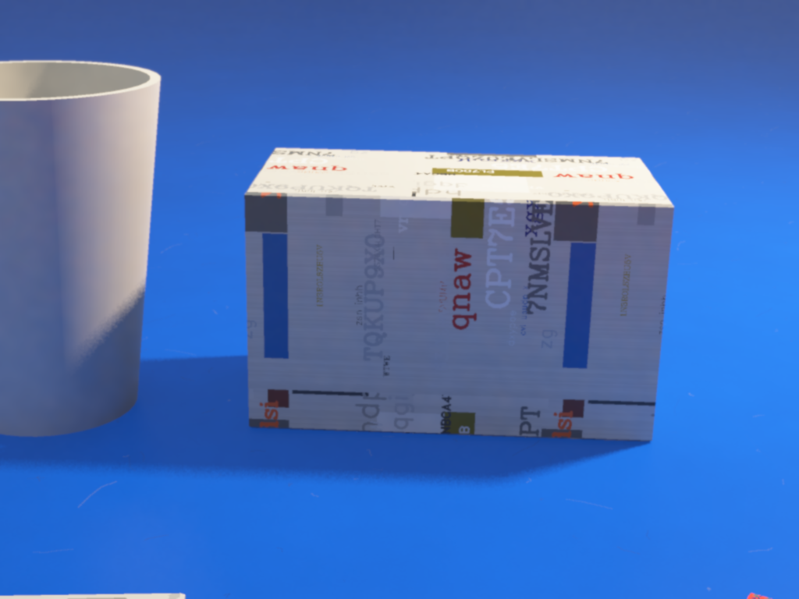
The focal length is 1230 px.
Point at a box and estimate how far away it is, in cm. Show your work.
Position in the image: (456, 293)
Edge pixels: (246, 286), (664, 300)
Apparent size = √((664 − 246)² + (300 − 286)²) = 418 px
True size ≈ 12.6 cm
Depth = focal length × true size ÷ apparent size = 1230 × 12.6 ÷ 418 = 37.1 cm
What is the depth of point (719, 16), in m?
1.69
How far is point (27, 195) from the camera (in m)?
0.34
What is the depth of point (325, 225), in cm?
36.4
